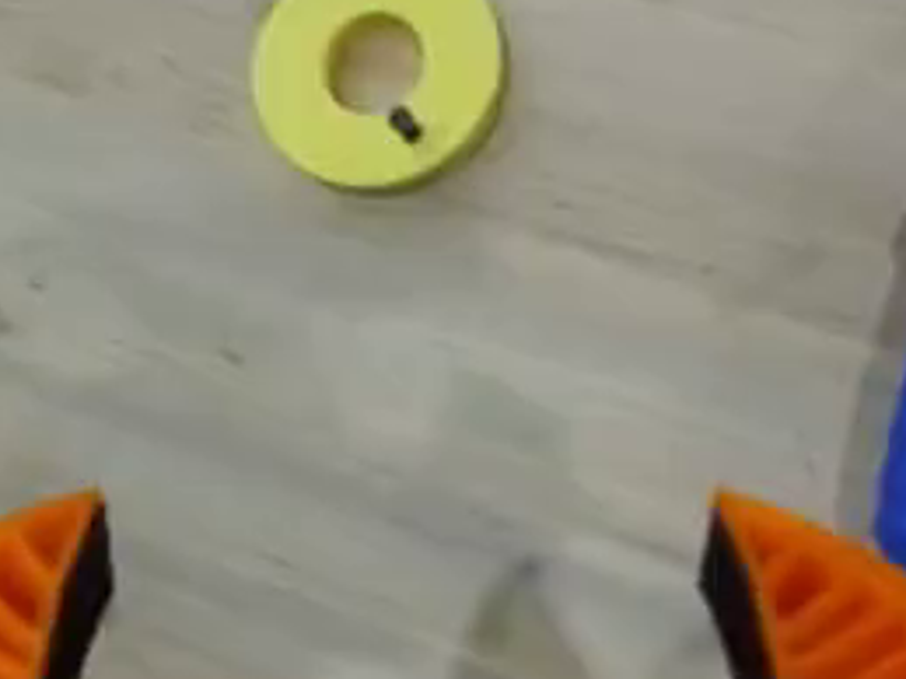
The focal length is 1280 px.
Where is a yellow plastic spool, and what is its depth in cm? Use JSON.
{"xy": [362, 148], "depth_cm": 44.9}
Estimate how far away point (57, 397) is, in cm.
48.5
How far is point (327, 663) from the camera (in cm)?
45.3
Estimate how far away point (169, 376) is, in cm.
47.5
